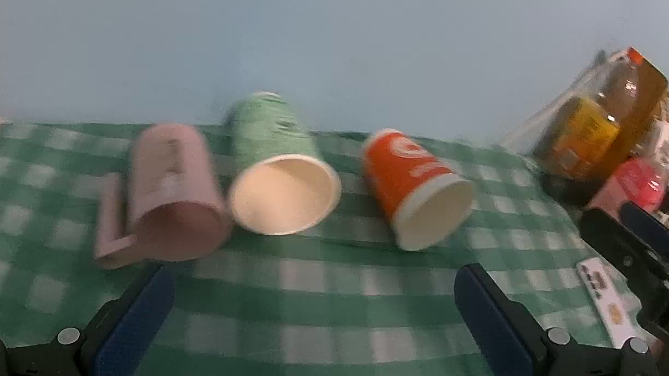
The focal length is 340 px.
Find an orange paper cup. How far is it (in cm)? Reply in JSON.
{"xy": [416, 189], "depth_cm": 27.5}
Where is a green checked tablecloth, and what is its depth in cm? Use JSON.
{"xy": [315, 344], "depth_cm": 22.3}
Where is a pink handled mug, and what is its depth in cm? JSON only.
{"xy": [176, 192], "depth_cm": 20.8}
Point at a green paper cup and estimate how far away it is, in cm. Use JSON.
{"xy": [280, 175], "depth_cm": 31.4}
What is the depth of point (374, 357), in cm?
22.4
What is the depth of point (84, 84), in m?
0.304
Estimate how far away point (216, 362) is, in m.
0.196
